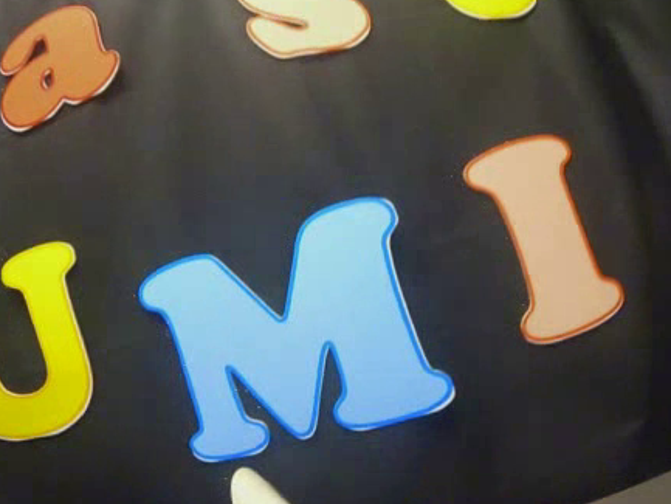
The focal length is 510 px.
Query: How much distance separates the camera from pixel x=299, y=402? Answer in metres. Reply in plain English.
Result: 0.602 m or so.
Query: Could you estimate how far pixel x=473, y=183 is from the camera? Answer in metres. Reply in plain English.
Result: The camera is 0.631 m from pixel x=473, y=183.
Query: Calculate the distance from pixel x=216, y=315 to pixel x=482, y=354. Answer in metres. Reply in plain English.
Result: About 0.340 m apart.
Query: How far does the camera sit from pixel x=357, y=33? Answer in metres. Reply in plain English.
Result: About 0.675 m.
Query: what is distance of pixel x=482, y=354 to the camera
Answer in metres. Reply in plain English.
Result: It's roughly 0.602 m from the lens.
Query: Depth to pixel x=602, y=92, please. Answer in metres. Reply in plain English.
Result: 0.631 m or so.
